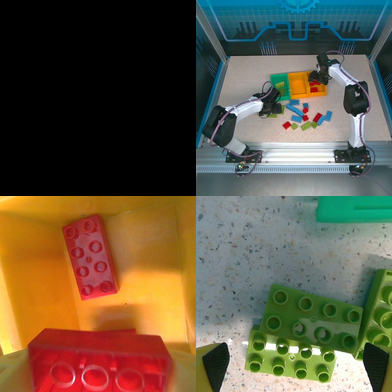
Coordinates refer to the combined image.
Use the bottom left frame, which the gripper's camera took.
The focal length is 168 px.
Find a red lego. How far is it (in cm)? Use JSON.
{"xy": [98, 360], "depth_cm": 7.2}
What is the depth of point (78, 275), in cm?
13.6
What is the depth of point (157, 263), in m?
0.136
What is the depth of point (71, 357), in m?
0.075
